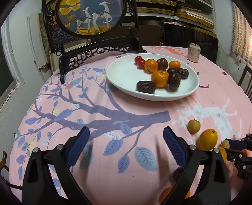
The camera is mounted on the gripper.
The image puts the drink can located at (194,52) at a depth of 32.9 centimeters.
The range from the camera to the carved dark chair located at (98,52) is 37.6 centimeters.
The depth at point (152,135) is 14.5 centimeters.
Along the camera's viewing axis, point (131,183) is 9.3 centimeters out.
